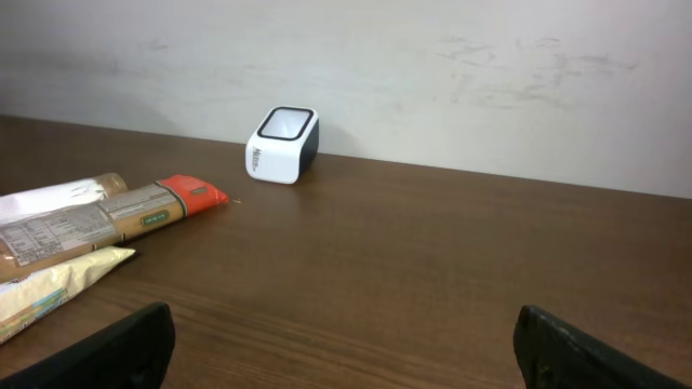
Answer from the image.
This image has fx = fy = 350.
<question>Tell me how far into the scene the spot at (652, 262) sits, measured from the camera.</question>
<answer>15.7 inches</answer>
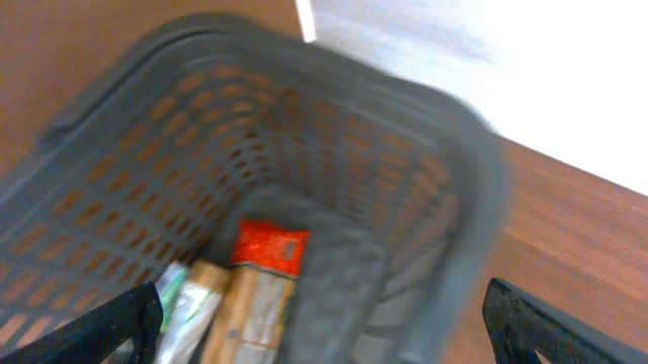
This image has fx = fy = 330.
<question>Tell me how far into the scene the spot at (153, 221) sits, measured from the camera.</question>
<answer>14.3 inches</answer>
